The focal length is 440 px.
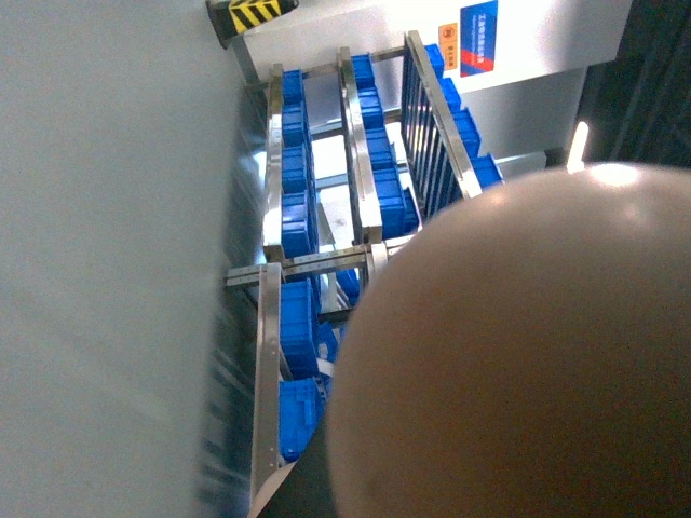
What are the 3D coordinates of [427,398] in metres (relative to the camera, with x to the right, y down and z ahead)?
(0.011, 0.020, 0.065)

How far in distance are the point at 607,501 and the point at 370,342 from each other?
4.1cm

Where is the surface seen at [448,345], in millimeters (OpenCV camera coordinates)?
(14, 12, 66)

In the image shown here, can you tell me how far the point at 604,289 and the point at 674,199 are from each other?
0.020 m

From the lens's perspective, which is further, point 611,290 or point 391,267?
point 391,267

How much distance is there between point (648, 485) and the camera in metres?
0.054

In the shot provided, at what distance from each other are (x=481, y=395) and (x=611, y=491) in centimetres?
2.0

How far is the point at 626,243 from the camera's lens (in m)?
0.063

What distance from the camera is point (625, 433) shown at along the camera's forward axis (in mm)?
55

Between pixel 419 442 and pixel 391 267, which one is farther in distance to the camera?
pixel 391 267

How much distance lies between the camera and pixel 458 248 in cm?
7.3

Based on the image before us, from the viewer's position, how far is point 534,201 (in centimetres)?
7.2

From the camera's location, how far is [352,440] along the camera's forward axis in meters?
0.074

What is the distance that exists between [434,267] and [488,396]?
0.023 metres

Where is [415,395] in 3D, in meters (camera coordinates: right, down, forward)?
(0.009, 0.020, 0.067)

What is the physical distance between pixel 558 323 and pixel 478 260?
0.015 m

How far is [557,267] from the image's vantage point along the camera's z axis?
0.211 ft

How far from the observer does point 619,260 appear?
0.204 ft

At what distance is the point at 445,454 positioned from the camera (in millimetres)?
62
